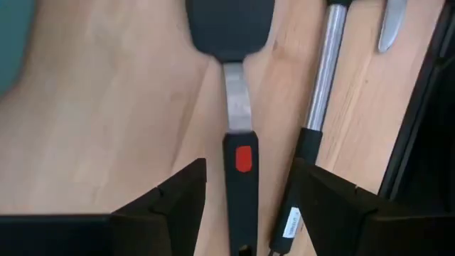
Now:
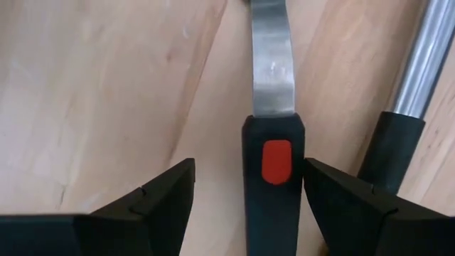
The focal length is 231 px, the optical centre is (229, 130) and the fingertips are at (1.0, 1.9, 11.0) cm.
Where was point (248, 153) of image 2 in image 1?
[226, 156]
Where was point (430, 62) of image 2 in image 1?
[322, 101]
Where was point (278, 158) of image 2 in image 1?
[244, 157]
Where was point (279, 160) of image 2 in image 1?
[245, 158]
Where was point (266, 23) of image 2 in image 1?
[233, 77]
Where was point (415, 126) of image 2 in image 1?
[318, 135]
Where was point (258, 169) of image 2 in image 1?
[233, 164]
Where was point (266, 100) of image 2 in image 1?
[235, 124]
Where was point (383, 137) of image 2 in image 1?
[302, 142]
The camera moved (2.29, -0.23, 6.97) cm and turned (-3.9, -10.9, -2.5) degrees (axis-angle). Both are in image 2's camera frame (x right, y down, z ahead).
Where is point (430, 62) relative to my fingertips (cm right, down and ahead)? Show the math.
Same point in image 1: (322, 101)
Lens distortion: small
With the camera's turn undone = (322, 101) rotated by (3.9, 10.9, 2.5) degrees = (381, 87)
Disparity in x = 381 − 430 = -49 px
Pixels from centre = 381 − 229 = 152 px
Depth = (focal length × move right − pixels from centre × move ahead) / disparity = (231 × 2.29 − 152 × 6.97) / (-49) = (528.99 − 1059.44) / (-49) = -530.45 / (-49) = 10.8 cm
Right of the camera = (x − centre x) × depth / focal length = (430 − 229) × 10.8 / 231 = 9.4 cm
Down from the camera = (y − centre y) × depth / focal length = (62 − 130) × 10.8 / 231 = -3.2 cm
From the fingertips = (right, down, depth) − fingertips = (9.4, -3.2, 10.8) − (1.0, 1.9, 11.0) = (8.4, -5.1, -0.2) cm
Would the fingertips close on that exact spot? no
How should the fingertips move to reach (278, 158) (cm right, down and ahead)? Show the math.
Same point in image 1: (244, 157)
Lens distortion: small
With the camera's turn undone = (244, 157) rotated by (3.9, 10.9, 2.5) degrees = (288, 143)
Disparity in y = 143 − 158 = -15 px
Pixels from centre = 143 − 130 = 13 px
Depth = (focal length × move down − pixels from centre × move ahead) / disparity = (231 × (-0.23) − 13 × 6.97) / (-15) = (-53.13 − 90.61) / (-15) = -143.74 / (-15) = 9.6 cm
Right of the camera = (x − centre x) × depth / focal length = (278 − 229) × 9.6 / 231 = 2.0 cm
Down from the camera = (y − centre y) × depth / focal length = (158 − 130) × 9.6 / 231 = 1.2 cm
From the fingertips = (right, down, depth) − fingertips = (2.0, 1.2, 9.6) − (1.0, 1.9, 11.0) = (1.0, -0.7, -1.4) cm
Would the fingertips close on that exact spot? maybe
